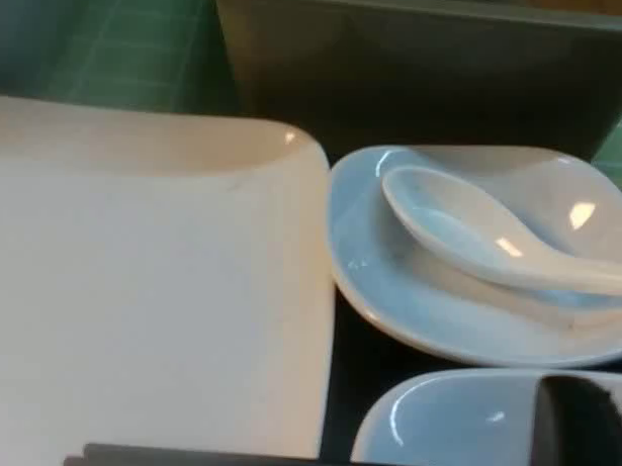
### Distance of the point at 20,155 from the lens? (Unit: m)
Depth: 0.398 m.

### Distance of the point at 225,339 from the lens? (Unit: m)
Depth: 0.328 m.

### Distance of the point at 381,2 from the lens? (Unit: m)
Depth: 0.348 m.

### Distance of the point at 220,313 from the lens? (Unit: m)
Depth: 0.338 m.

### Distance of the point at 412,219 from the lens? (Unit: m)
Depth: 0.354 m.

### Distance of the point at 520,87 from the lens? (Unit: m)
Depth: 0.375 m.

